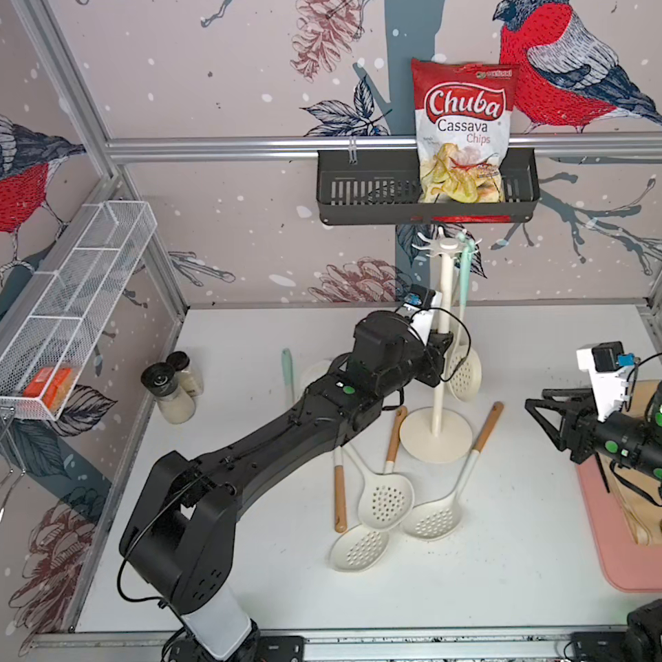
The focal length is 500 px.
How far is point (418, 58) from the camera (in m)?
0.865
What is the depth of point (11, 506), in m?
0.636
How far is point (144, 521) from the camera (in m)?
0.470
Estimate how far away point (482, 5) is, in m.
0.804
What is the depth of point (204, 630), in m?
0.558
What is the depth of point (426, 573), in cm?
83.9
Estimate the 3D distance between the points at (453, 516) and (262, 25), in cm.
88.6
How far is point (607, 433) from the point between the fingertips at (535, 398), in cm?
11.7
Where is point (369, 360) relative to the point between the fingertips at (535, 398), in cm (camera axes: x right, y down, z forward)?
-22.8, -5.6, -6.5
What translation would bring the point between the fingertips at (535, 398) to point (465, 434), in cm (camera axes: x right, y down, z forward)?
-5.8, 9.8, 27.0
